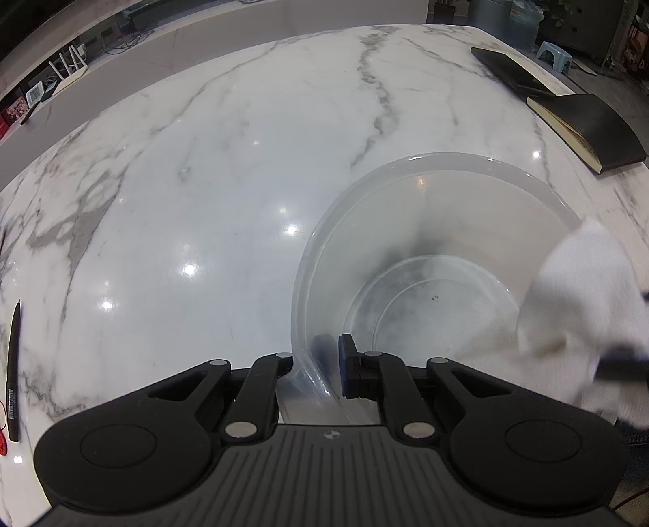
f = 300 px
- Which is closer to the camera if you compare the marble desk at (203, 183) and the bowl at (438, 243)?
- I'd say the bowl.
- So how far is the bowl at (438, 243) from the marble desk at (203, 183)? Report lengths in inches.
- About 7.5 inches.
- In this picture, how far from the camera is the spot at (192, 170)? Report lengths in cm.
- About 24.1 centimeters from the camera.
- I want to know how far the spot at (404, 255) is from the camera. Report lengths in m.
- It's 0.183 meters away.
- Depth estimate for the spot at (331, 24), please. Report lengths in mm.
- The camera is 1055 millimeters from the spot at (331, 24).
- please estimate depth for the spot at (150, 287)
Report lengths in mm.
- 190 millimeters from the camera.
